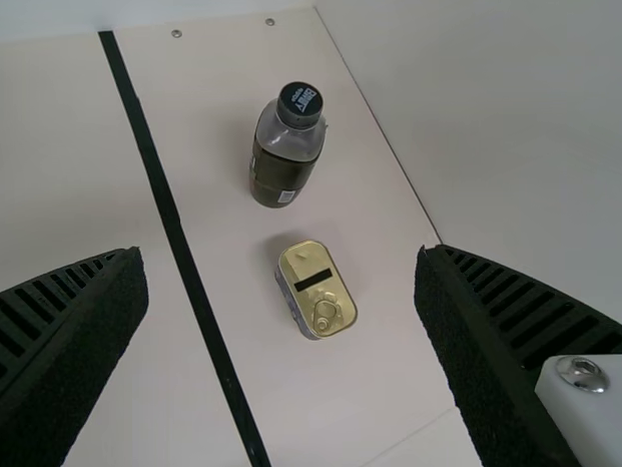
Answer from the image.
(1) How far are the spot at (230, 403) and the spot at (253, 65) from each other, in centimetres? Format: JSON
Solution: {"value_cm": 43.9}
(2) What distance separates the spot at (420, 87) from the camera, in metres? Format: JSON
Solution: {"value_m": 0.482}
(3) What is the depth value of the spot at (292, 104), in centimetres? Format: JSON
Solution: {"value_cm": 33.8}
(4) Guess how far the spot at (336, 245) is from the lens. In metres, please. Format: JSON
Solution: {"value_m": 0.484}
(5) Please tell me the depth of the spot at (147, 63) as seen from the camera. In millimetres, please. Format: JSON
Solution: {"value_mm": 514}
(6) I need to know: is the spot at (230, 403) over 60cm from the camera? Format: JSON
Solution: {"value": false}
